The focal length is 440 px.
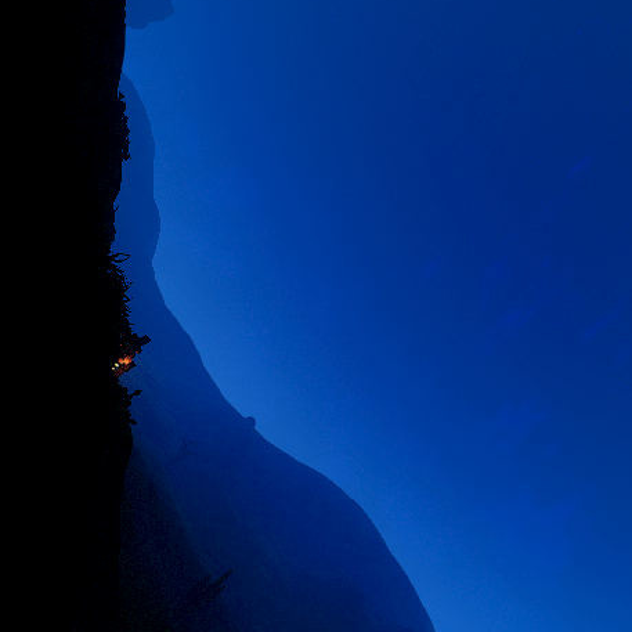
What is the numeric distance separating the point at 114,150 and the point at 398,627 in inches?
3340

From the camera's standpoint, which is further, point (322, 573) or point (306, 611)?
point (322, 573)

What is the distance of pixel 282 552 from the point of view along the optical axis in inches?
2941

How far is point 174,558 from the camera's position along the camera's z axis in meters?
34.4

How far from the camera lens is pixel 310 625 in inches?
2181

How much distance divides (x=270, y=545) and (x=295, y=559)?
6545mm

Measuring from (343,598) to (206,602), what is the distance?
46.9 metres

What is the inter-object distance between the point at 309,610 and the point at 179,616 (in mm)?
40017

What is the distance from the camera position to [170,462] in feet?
223

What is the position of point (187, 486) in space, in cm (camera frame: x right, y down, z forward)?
(-2012, 2697, 6866)

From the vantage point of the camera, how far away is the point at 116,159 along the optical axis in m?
14.4

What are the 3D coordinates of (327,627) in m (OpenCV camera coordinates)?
(1.42, 42.90, 56.41)

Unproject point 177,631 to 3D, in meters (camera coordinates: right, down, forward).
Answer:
(-7.27, 16.58, 22.10)

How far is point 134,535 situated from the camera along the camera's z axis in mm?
22451

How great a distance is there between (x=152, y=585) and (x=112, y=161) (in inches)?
870

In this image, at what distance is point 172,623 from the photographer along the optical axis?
71.9ft

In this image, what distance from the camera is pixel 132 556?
71.8ft

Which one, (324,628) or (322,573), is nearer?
(324,628)

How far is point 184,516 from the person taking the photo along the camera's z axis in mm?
59916

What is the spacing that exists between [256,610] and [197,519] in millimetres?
15461
